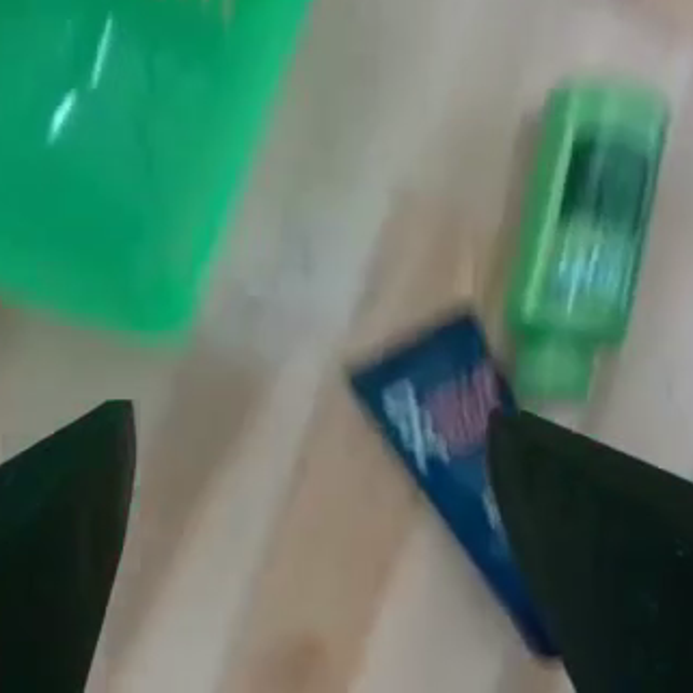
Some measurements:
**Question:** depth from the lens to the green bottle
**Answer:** 8 in

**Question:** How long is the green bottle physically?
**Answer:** 4 in

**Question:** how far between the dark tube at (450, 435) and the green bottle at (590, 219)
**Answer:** 3 in

